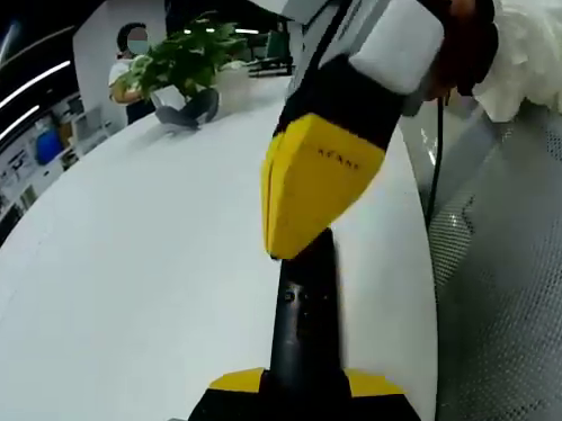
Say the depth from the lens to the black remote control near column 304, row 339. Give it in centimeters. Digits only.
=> 10.3
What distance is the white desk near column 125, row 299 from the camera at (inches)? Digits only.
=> 6.5
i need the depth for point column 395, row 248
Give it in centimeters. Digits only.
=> 17.7
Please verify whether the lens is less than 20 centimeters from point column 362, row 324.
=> Yes
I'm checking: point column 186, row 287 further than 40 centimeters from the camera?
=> No
